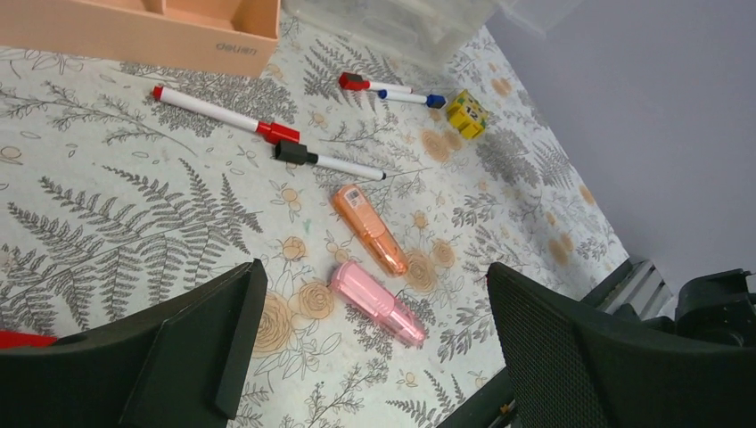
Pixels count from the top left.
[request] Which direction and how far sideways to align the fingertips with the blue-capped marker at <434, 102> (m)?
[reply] Right: 0.069 m.
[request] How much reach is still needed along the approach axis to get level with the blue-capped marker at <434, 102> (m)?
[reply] 0.331 m.
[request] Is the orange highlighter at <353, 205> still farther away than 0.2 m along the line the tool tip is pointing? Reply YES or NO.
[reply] NO.
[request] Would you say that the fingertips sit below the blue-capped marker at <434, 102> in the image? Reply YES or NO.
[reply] YES.
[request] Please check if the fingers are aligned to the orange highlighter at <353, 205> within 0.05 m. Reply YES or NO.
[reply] NO.
